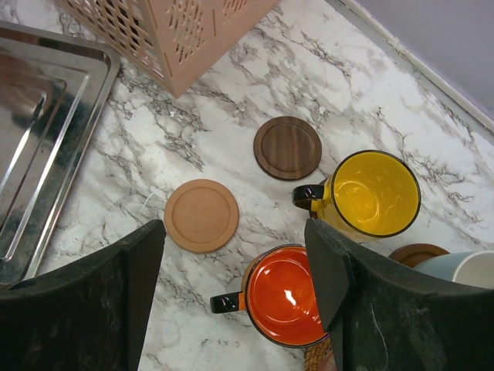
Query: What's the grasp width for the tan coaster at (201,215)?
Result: 0.090m
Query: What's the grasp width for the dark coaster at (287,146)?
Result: 0.089m
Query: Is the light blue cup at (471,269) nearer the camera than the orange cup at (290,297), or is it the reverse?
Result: the light blue cup
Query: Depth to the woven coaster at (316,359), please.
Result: 0.332m
